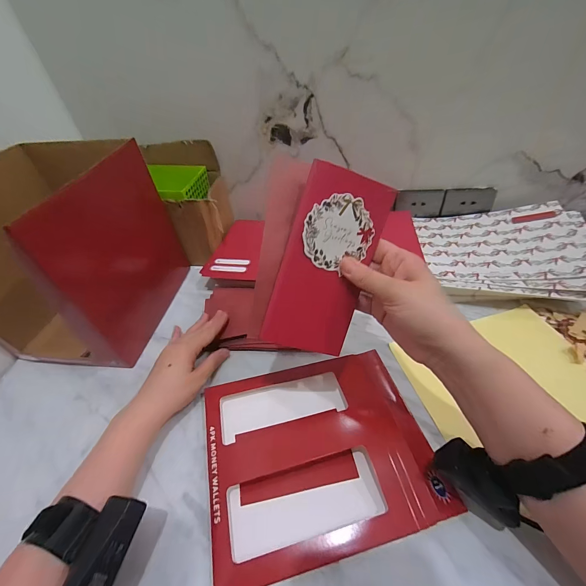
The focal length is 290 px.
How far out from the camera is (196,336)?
0.392m

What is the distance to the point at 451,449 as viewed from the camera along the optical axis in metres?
0.270

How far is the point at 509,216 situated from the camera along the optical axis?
0.513 metres

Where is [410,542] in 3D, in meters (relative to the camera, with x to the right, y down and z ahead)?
(0.106, 0.227, 0.267)

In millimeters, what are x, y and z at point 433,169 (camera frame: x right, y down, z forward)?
(246, -215, 514)

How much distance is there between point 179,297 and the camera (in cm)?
52.9

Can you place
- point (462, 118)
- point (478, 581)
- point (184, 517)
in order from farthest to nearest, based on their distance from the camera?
point (462, 118) → point (184, 517) → point (478, 581)

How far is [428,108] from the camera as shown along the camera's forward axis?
1.504 feet

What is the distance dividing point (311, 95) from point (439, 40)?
186 millimetres

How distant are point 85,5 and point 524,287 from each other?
744 mm

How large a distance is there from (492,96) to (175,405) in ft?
2.041

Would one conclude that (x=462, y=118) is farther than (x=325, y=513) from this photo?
Yes

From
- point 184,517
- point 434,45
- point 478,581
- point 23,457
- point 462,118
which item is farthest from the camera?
point 462,118

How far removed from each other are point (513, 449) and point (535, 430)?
0.022 meters

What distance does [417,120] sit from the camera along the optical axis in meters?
0.468

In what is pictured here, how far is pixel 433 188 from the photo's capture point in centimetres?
53.1

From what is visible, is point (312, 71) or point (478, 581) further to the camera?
point (312, 71)

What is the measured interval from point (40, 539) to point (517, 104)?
76.2 cm

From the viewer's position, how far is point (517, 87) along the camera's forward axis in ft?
1.429

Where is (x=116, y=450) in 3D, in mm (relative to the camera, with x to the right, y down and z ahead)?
(-174, 155, 289)

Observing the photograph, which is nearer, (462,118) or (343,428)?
(343,428)

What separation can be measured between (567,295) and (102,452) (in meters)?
0.599

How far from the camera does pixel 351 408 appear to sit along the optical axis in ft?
1.146
